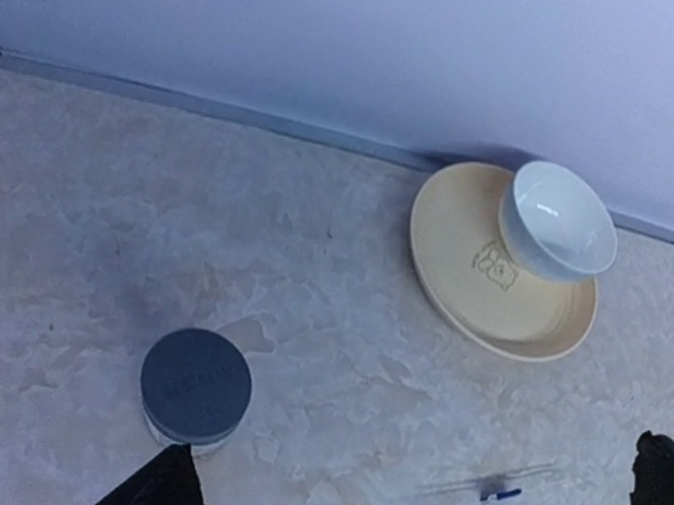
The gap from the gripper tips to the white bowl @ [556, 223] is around 42 cm.
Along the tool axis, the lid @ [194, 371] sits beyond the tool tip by 10 cm.
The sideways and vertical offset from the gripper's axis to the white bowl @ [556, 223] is 14 cm to the right and 13 cm down.
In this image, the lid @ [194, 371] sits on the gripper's left.
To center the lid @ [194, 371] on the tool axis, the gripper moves 10 cm to the left and 7 cm down.
